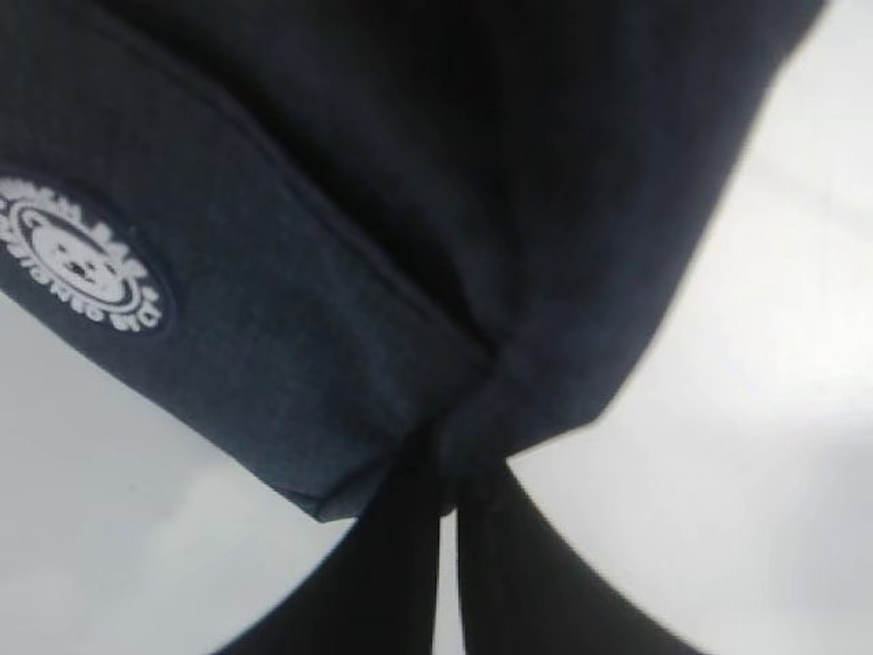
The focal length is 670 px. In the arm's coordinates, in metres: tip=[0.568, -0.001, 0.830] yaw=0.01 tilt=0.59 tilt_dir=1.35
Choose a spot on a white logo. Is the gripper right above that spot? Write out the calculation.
White logo: at (71, 253)
Going straight down, the gripper lands at: (406, 480)
Error right in the picture ≈ -0.067 m
Error up in the picture ≈ 0.042 m
Picture right, in the arm's axes = (cos(yaw), sin(yaw)) = (cos(0.01), sin(0.01)) = (1.000, 0.010)
Picture up, in the arm's axes = (-sin(yaw), cos(yaw)) = (-0.010, 1.000)
Move = error right * picture right + error up * picture up = -0.067 * (1.000, 0.010) + 0.042 * (-0.010, 1.000) = (-0.067, 0.041) m
Target = tip + move = (0.568, -0.001) + (-0.067, 0.041) = (0.501, 0.040) m
Distance to move = sqrt((-0.067)^2 + 0.041^2) = 0.079 m
Lined up (within 0.02 m)? 0.079 >= 0.02, so no
